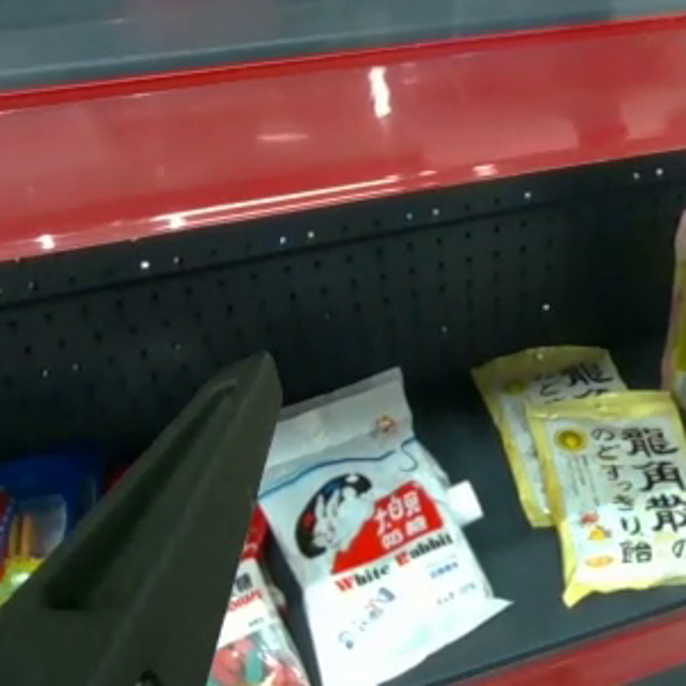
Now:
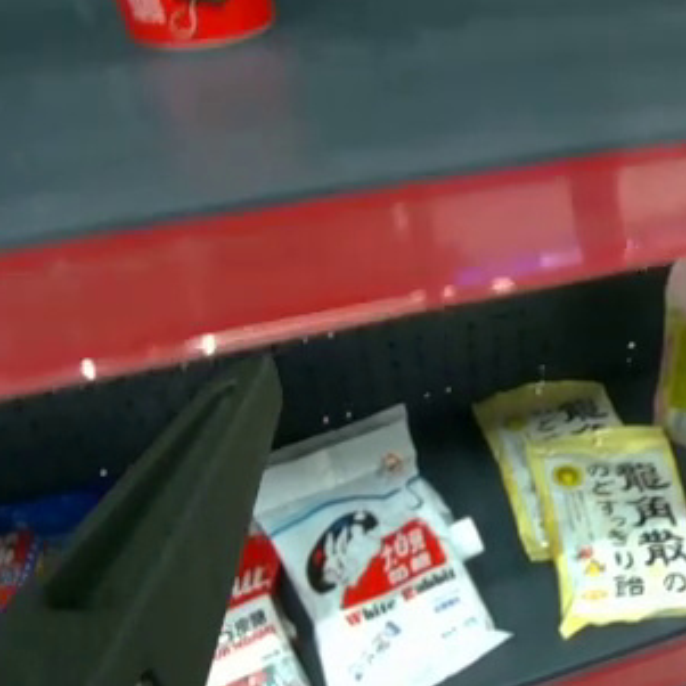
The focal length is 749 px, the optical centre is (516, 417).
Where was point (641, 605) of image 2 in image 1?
[649, 571]
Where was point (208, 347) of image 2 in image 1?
[164, 229]
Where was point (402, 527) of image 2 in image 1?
[396, 490]
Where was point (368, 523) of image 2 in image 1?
[360, 485]
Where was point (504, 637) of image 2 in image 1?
[503, 604]
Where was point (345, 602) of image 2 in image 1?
[335, 567]
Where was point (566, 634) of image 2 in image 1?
[569, 602]
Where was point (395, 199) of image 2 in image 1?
[375, 65]
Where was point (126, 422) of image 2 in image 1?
[106, 381]
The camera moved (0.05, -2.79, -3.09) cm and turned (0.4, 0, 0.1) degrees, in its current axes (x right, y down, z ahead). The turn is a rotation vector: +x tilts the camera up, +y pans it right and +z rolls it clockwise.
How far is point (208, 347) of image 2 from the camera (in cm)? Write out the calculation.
Match in image 1: (164, 229)
Lens distortion: small
Without the rotation = (164, 229) rotated by (-0.4, 0, -0.1) degrees = (164, 235)
Disparity in y = 235 − 347 = -112 px
Pixels from centre = 235 − 417 = -182 px
Depth = (focal length × move down − pixels from centre × move ahead) / disparity = (749 × (-2.79) − (-182) × (-3.09)) / (-112) = (-2089.71 − 562.38) / (-112) = -2652.09 / (-112) = 23.7 cm
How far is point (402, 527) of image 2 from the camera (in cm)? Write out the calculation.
Match in image 1: (396, 490)
Lens distortion: small
Without the rotation = (396, 490) rotated by (-0.4, 0, -0.1) degrees = (396, 495)
Disparity in y = 495 − 527 = -32 px
Pixels from centre = 495 − 417 = 78 px
Depth = (focal length × move down − pixels from centre × move ahead) / disparity = (749 × (-2.79) − 78 × (-3.09)) / (-32) = (-2089.71 − (-241.02)) / (-32) = -1848.69 / (-32) = 57.8 cm
